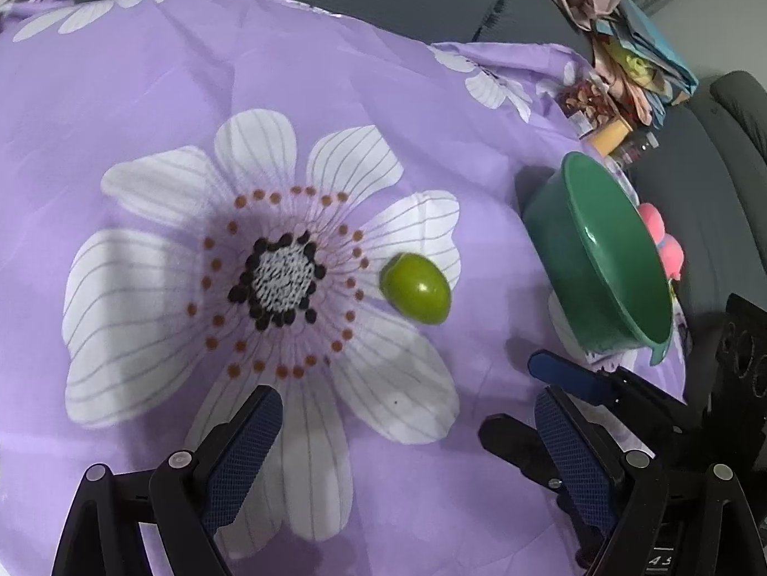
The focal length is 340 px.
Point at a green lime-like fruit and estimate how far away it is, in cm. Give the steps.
Pixel: (414, 285)
Opposite edges: (390, 261), (446, 317)
Apparent span = √((446 − 390)² + (317 − 261)²) = 79 px
True span ≈ 4.6 cm
Depth = focal length × true span / apparent span = 340 × 4.6 / 79 = 19.8 cm
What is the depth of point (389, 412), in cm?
17.5
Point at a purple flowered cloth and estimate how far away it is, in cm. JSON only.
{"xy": [199, 177], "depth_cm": 13.6}
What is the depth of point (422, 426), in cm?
18.2
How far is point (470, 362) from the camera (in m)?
0.214
